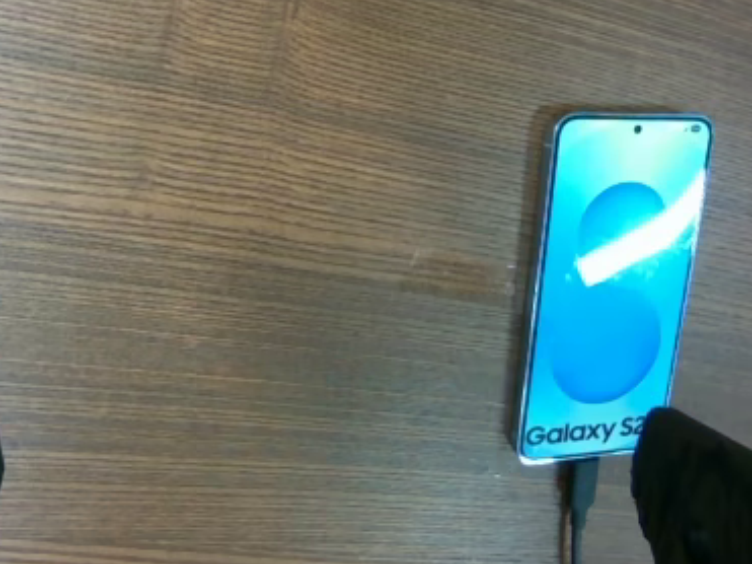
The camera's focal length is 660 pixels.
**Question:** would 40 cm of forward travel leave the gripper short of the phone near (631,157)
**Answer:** no

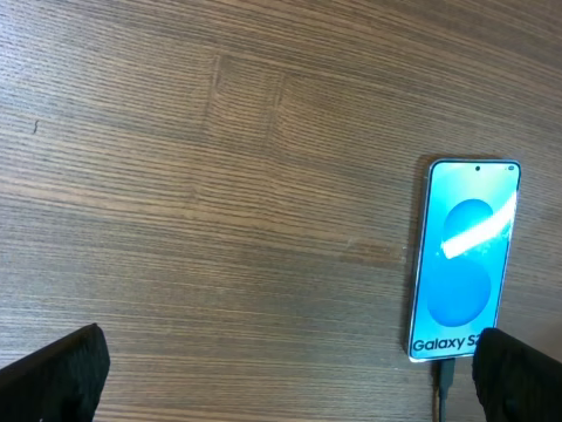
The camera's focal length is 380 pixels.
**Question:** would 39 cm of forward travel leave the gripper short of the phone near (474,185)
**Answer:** no

